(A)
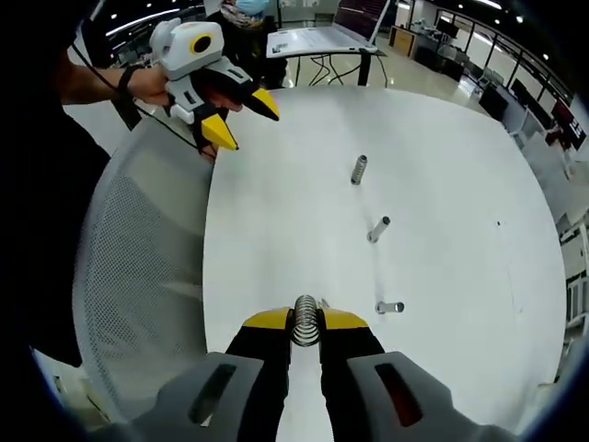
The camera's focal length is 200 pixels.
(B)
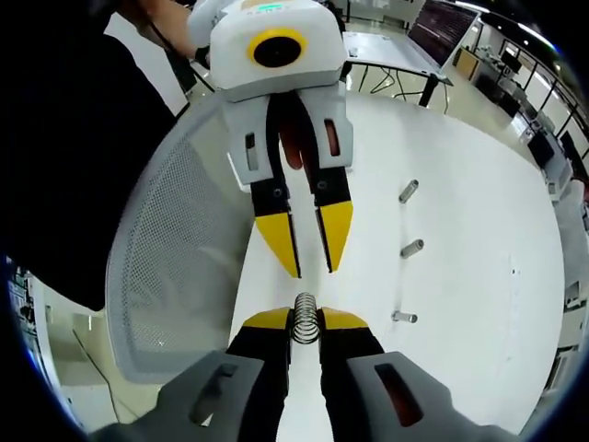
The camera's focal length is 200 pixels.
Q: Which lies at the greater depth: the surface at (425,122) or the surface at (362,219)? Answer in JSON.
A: {"value": "surface at (425,122)"}
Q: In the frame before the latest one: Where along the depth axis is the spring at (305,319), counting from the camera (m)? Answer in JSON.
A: {"value_m": 0.11}
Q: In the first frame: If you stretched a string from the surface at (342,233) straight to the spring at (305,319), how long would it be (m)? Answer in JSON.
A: {"value_m": 0.18}
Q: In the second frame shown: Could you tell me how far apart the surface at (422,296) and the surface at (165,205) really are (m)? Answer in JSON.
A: {"value_m": 0.41}
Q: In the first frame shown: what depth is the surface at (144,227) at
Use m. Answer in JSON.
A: {"value_m": 0.23}
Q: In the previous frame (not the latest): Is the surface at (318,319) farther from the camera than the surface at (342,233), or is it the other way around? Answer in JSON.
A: {"value": "surface at (342,233)"}
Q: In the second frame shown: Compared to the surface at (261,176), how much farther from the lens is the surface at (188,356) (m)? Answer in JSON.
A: {"value_m": 0.08}
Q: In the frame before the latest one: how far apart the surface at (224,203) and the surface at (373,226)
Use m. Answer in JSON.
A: {"value_m": 0.24}
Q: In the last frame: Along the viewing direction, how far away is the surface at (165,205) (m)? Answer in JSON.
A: {"value_m": 0.22}
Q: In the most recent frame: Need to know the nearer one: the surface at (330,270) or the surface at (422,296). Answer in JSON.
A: {"value": "surface at (330,270)"}
